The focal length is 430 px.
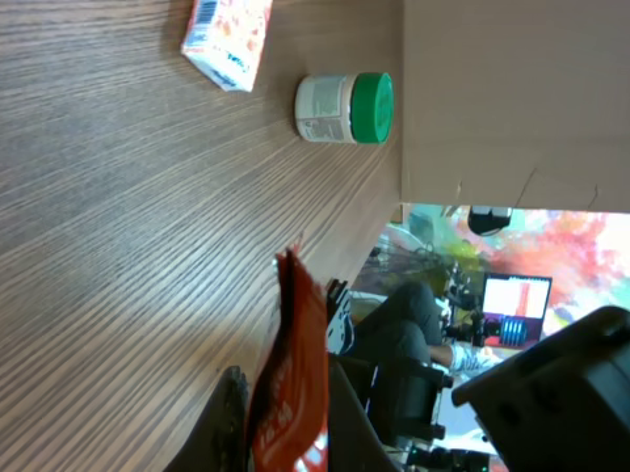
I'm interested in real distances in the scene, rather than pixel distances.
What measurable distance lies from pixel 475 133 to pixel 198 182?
527 mm

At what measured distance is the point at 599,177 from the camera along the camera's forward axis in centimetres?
65.1

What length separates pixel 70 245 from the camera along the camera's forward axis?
0.214 meters

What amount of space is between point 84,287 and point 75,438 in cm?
8.6

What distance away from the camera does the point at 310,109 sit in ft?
1.279

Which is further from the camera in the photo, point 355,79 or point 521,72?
point 521,72

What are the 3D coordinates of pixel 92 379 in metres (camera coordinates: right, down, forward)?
(-0.127, 0.082, 0.237)

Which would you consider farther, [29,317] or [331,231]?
[331,231]

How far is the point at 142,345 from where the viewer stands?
0.883 feet

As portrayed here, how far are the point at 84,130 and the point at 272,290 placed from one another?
0.812 feet

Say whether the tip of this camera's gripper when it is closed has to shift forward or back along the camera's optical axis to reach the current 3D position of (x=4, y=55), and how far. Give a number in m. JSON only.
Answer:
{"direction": "forward", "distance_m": 0.078}

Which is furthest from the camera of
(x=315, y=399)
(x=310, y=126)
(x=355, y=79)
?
(x=310, y=126)

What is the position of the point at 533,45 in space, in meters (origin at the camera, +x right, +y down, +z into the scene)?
(0.307, -0.269, 0.610)

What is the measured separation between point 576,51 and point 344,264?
1.417 feet

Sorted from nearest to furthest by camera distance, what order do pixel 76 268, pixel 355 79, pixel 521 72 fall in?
pixel 76 268, pixel 355 79, pixel 521 72

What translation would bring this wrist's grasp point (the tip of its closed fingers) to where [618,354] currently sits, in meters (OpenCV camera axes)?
(0.074, -0.007, 0.003)

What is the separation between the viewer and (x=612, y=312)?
0.344 feet

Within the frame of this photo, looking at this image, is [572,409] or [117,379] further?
[117,379]

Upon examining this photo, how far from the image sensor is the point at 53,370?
213 mm

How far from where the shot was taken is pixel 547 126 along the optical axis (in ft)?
2.118

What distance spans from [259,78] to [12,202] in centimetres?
22.5

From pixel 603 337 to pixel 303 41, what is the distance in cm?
38.9

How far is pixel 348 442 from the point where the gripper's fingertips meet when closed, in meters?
0.033

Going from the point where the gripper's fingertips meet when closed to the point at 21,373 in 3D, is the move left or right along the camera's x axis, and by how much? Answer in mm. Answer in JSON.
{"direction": "left", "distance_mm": 137}

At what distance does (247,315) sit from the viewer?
1.267 ft

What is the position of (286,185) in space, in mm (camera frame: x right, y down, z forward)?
(-29, -50, 425)

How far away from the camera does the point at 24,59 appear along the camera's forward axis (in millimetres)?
181
